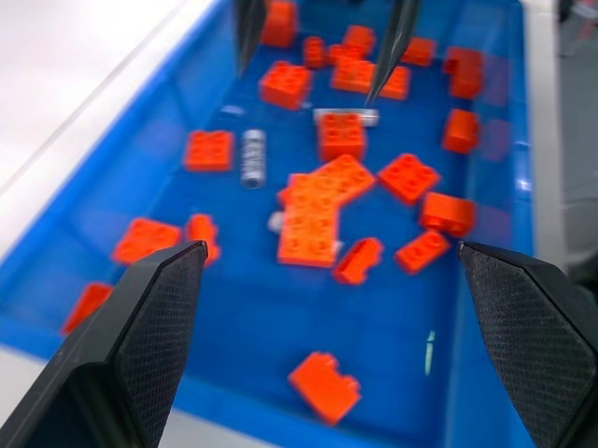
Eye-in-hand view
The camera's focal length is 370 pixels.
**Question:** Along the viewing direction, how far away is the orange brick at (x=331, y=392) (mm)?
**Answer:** 178mm

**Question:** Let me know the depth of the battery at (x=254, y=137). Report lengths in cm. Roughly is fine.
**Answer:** 27cm

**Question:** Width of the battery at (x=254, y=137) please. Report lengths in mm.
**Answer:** 16mm

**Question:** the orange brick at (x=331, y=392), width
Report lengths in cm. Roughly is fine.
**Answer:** 2cm

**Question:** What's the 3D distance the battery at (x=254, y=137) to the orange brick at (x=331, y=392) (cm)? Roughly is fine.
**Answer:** 18cm

